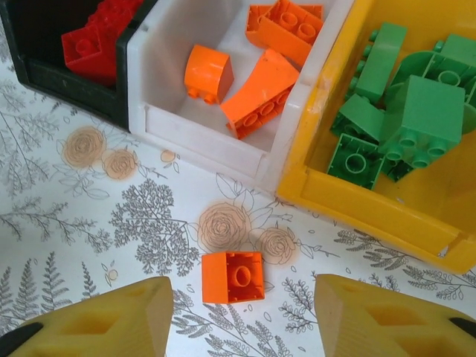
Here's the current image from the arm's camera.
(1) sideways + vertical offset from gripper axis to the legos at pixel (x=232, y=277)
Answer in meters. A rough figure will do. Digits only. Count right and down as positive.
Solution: [-0.01, 0.06]
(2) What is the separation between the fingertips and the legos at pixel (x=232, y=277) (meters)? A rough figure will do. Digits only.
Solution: 0.10
